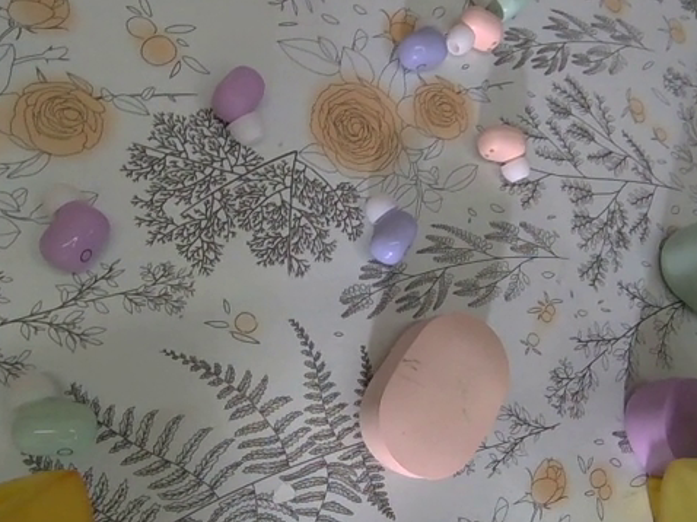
Query: In the real world, how wide is the pink case near column 438, row 395? Answer in cm.
Result: 4.4 centimeters
Query: need distance the pink case near column 438, row 395 to the table near column 184, row 346
Answer in cm.
Result: 8.5 centimeters
